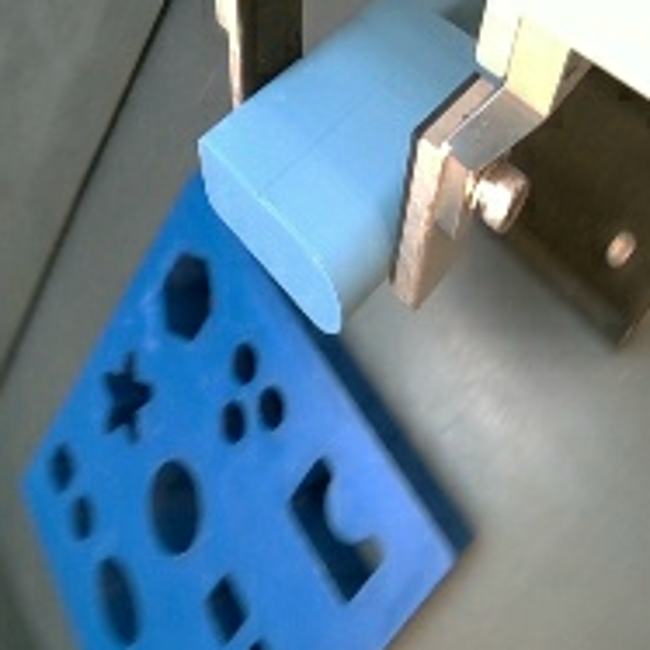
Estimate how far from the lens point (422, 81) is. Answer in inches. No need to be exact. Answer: roughly 6 in
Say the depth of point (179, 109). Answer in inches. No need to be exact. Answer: roughly 16 in
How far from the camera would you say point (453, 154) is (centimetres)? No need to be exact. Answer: roughly 11 cm
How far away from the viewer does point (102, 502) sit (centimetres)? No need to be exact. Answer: roughly 36 cm
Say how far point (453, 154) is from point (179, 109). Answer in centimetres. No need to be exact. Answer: roughly 35 cm
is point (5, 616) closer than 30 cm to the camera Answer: no
